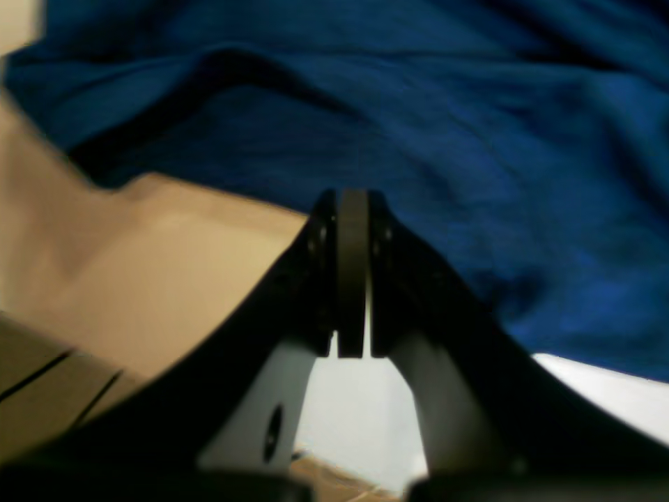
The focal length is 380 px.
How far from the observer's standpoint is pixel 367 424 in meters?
0.149

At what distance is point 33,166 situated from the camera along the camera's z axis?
0.159 m

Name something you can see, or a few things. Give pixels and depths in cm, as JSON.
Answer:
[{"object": "blue t-shirt", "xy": [470, 140], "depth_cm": 11.8}]

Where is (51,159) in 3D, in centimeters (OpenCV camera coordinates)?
(-11.0, -3.6, 15.6)

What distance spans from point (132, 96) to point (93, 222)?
0.186ft

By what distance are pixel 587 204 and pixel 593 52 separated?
47 millimetres

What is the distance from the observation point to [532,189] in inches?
4.66

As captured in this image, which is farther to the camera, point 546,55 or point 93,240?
point 93,240

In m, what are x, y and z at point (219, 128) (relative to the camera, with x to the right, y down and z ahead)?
(-0.039, -0.042, 0.133)

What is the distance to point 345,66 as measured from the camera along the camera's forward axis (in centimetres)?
11.8

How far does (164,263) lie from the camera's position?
0.155 meters

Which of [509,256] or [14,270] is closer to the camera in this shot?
[509,256]

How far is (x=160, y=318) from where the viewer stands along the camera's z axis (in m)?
0.161

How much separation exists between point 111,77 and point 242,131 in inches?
1.81

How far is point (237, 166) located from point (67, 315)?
4.11 inches

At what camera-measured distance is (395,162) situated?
0.122 m

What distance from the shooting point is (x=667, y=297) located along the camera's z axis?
0.120 meters
